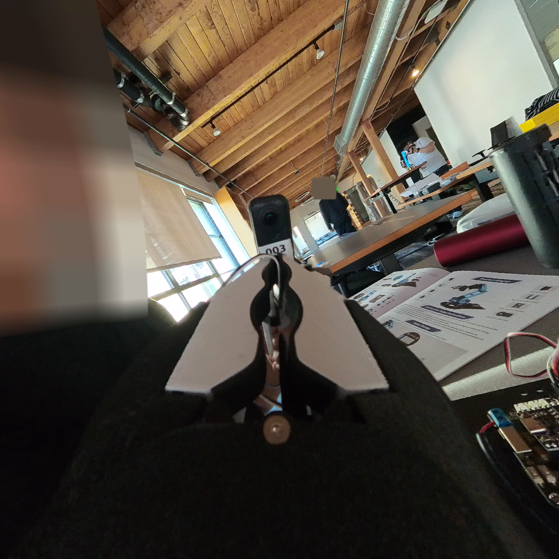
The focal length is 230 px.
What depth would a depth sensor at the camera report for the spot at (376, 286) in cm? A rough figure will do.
64
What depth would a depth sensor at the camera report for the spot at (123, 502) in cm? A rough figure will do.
4
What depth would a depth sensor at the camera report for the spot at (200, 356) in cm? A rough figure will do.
7
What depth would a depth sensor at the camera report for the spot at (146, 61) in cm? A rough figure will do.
252
